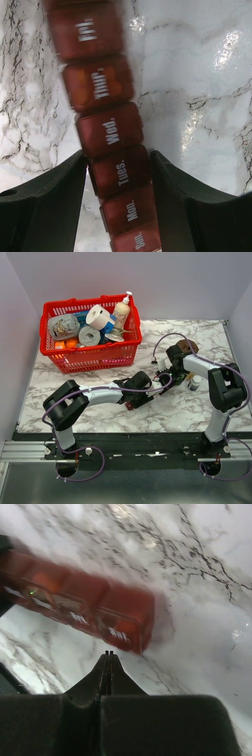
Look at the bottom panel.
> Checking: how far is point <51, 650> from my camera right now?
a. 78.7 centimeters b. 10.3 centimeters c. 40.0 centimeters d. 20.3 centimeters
d
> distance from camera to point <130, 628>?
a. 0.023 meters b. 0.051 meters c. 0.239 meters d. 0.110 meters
d
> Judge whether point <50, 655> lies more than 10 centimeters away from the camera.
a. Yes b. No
a
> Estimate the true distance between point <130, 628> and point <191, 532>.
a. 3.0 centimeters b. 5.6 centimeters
b
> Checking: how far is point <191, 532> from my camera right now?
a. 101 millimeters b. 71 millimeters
a
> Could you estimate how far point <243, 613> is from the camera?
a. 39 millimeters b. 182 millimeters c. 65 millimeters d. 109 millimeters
d
